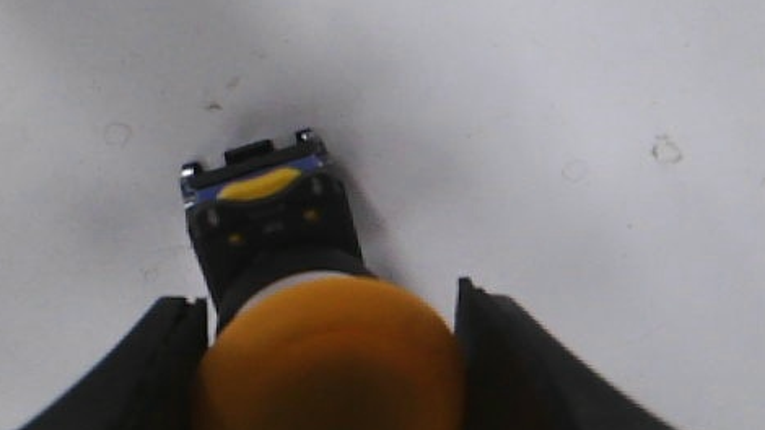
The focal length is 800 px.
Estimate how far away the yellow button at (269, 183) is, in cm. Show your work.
Actual size: about 1.4 cm
Edge pixels: (220, 198), (300, 174)
Size in pixels = sqrt((300 - 220)^2 + (198 - 174)^2) = 84 px
Depth = focal length * actual size / size in pixels = 800 * 1.4 / 84 = 13.3 cm
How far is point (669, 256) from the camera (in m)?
0.21
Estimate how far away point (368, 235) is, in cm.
18.6
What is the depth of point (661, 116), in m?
0.19
